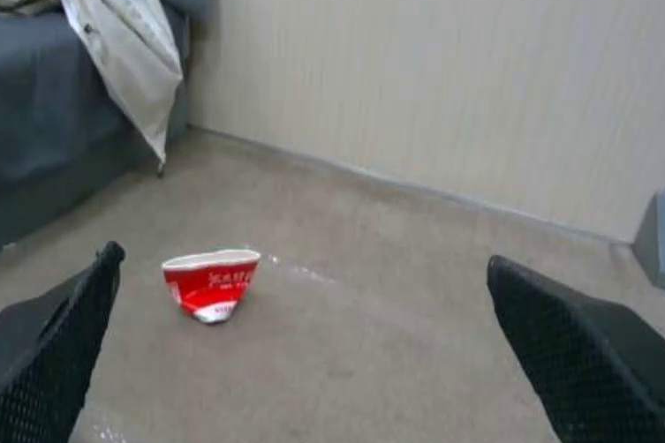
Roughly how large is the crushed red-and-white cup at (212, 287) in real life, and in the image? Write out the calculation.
True span ≈ 13.2 cm
Edge pixels: (173, 294), (250, 281)
Span in the image = √((250 - 173)² + (294 - 281)²) = 78 px
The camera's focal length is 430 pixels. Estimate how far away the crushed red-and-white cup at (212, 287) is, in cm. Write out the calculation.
Distance = focal length × true span / span in the image = 430 × 13.2 / 78 = 72.8 cm
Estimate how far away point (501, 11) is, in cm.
93.6
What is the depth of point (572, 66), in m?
0.92
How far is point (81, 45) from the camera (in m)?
0.85
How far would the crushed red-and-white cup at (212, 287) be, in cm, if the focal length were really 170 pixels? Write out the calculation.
Distance = focal length × true span / span in the image = 170 × 13.2 / 78 = 28.8 cm
